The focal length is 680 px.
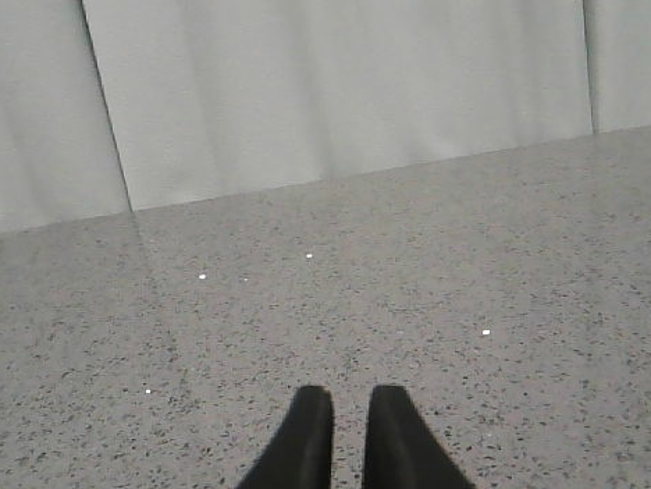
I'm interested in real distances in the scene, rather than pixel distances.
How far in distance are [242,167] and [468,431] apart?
42.0cm

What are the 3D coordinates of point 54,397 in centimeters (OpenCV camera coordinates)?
(-13.3, 7.5, 34.7)

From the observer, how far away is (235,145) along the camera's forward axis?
629 mm

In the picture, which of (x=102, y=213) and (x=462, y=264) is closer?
(x=462, y=264)

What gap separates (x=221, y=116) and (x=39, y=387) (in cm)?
32.4

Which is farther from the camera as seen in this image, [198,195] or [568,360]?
[198,195]

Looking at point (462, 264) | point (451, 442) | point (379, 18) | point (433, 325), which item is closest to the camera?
point (451, 442)

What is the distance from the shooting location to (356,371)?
321mm

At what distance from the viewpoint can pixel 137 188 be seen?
63.7cm

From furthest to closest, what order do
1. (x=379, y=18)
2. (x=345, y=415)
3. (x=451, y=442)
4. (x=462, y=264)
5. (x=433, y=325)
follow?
(x=379, y=18), (x=462, y=264), (x=433, y=325), (x=345, y=415), (x=451, y=442)

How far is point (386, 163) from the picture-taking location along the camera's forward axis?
2.157 ft

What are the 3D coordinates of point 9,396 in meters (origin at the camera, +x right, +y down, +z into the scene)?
(-0.159, 0.076, 0.356)

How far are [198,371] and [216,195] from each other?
319 mm

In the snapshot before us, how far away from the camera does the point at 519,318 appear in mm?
341

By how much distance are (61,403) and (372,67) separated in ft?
1.35

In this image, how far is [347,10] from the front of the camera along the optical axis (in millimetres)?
612

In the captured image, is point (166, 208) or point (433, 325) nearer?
point (433, 325)

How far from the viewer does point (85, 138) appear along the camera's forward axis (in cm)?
61.7

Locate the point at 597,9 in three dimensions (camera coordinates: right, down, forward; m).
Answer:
(0.243, -0.210, 0.607)

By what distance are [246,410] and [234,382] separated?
0.03 meters

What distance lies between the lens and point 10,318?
1.484 ft

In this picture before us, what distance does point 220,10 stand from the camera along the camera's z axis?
58.5 centimetres

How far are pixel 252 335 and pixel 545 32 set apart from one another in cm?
41.6
